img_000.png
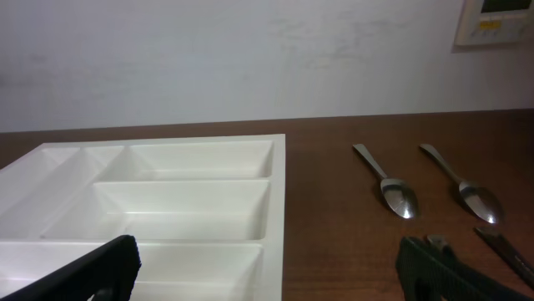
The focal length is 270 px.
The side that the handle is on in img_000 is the right.
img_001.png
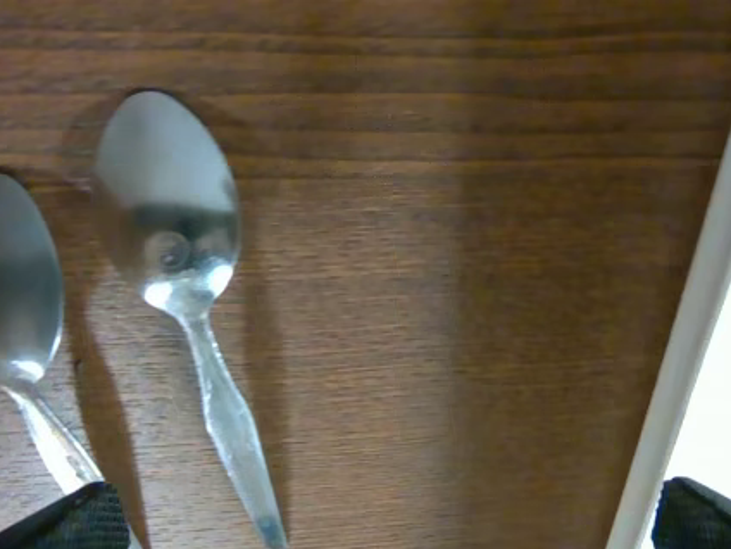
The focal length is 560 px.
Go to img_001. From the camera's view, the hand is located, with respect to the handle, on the right.
